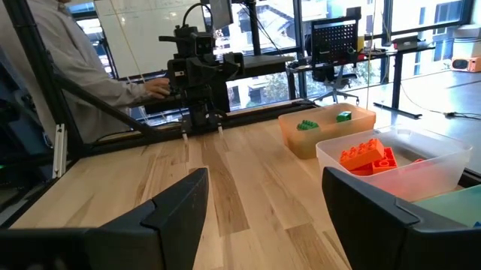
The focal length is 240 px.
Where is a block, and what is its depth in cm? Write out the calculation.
Location: (364, 154)
Edge pixels: (358, 146), (365, 164)
Span in pixels = √((365 − 358)² + (164 − 146)²) = 19 px
Physical span ≈ 3.0 cm
Depth = focal length × physical span ÷ span in pixels = 240 × 3.0 ÷ 19 = 37.9 cm
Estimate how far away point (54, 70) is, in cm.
61.4
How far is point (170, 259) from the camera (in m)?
0.065
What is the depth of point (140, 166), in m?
0.592
